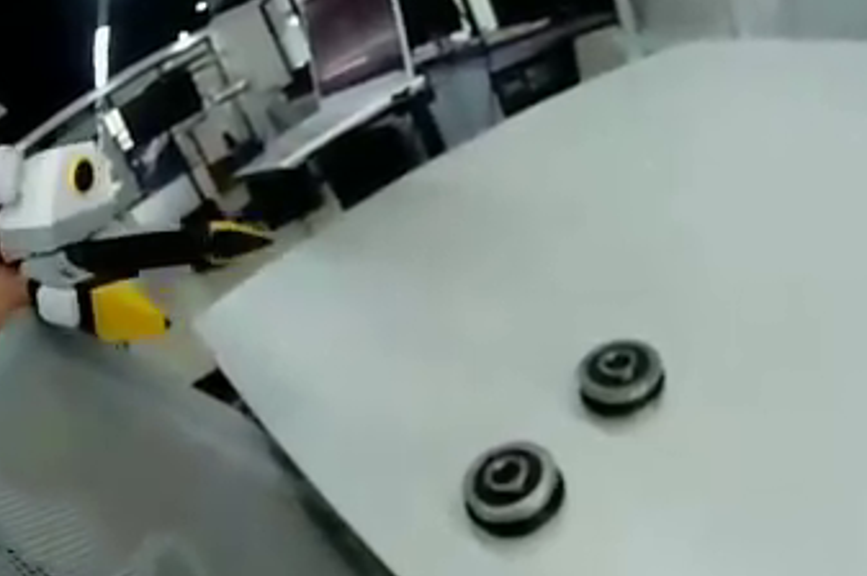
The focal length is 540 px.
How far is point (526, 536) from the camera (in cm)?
22.4
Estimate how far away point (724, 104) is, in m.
0.608
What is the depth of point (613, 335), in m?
0.312
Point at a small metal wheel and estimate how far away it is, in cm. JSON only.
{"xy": [515, 482], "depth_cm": 22.6}
